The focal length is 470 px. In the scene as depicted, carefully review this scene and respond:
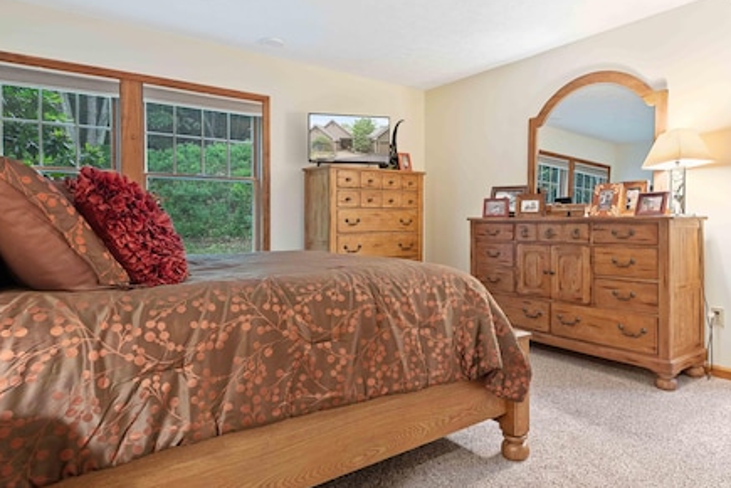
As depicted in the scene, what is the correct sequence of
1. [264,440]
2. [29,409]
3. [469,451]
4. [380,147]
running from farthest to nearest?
[380,147] > [469,451] > [264,440] > [29,409]

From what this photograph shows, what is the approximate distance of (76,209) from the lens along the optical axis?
140cm

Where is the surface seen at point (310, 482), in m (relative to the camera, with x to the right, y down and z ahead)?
(-0.16, 0.72, 1.47)

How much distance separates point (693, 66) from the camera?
2832 millimetres

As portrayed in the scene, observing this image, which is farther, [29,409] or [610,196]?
[610,196]

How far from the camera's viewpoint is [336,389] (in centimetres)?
146

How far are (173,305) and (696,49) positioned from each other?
338 centimetres

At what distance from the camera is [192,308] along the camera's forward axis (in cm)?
129

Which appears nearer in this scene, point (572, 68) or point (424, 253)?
point (572, 68)

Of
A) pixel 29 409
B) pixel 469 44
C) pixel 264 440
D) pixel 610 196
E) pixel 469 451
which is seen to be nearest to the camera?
pixel 29 409

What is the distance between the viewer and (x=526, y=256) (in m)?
3.31

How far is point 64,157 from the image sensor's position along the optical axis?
3661 mm

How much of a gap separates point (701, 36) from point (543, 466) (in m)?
2.85

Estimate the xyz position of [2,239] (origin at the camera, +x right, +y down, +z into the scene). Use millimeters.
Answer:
(-881, -13, 1259)

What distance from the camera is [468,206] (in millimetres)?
4652

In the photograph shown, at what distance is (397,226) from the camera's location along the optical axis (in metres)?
4.49

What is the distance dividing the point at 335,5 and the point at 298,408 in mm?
2722

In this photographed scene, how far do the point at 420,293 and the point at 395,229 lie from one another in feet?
9.28

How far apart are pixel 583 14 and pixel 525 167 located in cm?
132

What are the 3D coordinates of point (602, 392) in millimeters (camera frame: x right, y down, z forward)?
(1334, 831, 2522)

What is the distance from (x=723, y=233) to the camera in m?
2.73

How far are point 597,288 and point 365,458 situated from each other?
2.01 meters

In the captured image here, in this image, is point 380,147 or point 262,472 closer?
point 262,472
